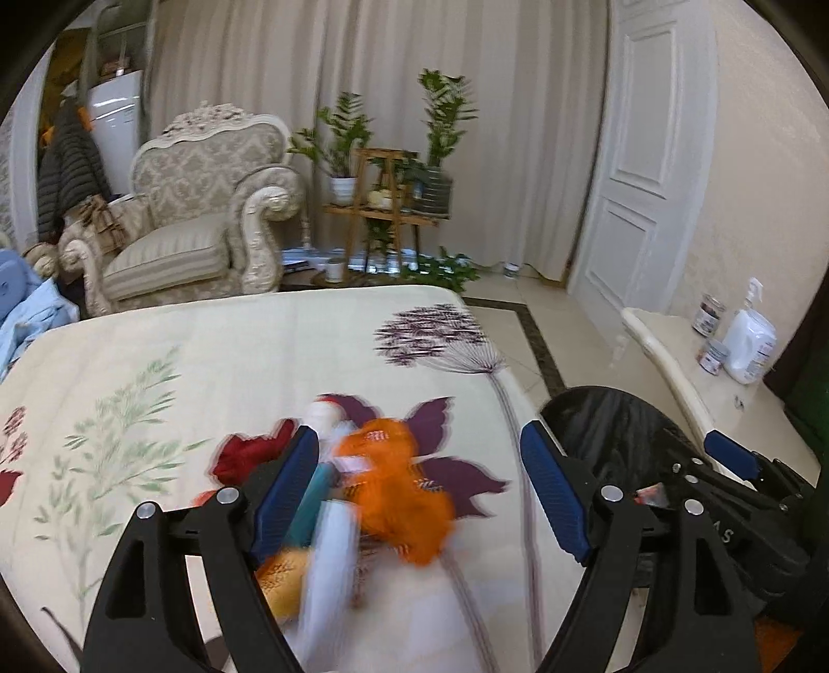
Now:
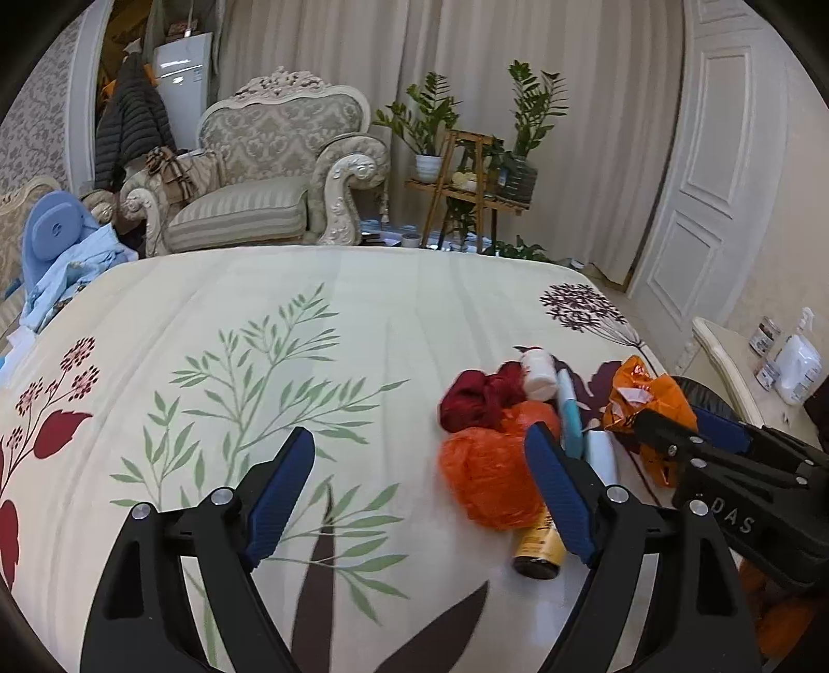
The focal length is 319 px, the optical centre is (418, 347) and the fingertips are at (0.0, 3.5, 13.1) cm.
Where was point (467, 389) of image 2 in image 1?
[225, 454]
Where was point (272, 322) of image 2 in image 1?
[131, 388]
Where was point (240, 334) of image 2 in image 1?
[107, 402]
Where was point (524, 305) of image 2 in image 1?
[351, 343]
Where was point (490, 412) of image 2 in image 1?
[237, 477]
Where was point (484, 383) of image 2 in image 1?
[238, 448]
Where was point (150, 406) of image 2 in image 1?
[53, 465]
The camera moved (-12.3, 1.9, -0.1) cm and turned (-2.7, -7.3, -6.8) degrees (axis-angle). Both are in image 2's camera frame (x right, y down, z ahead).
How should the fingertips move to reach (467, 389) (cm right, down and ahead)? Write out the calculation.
Match in image 1: (225, 454)
Lens distortion: too large to triangulate
Depth: about 16.7 cm
Right of the camera = (x - centre x) * depth / focal length = (467 - 418) * 16.7 / 319 = 2.6 cm
Down from the camera = (y - centre y) * depth / focal length = (389 - 347) * 16.7 / 319 = 2.2 cm
Offset = (right, down, depth) - fingertips = (2.6, 2.2, 16.7) - (0.0, 3.5, 13.1) = (2.6, -1.3, 3.6) cm
Between the fingers? no
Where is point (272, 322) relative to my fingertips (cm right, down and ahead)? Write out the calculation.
Match in image 1: (131, 388)
Lens distortion: too large to triangulate
Depth: about 23.8 cm
Right of the camera: about -11.8 cm
Down from the camera: about -2.1 cm
Offset = (right, down, depth) - fingertips = (-11.8, -2.1, 23.8) - (0.0, 3.5, 13.1) = (-11.8, -5.6, 10.7) cm
Between the fingers? no
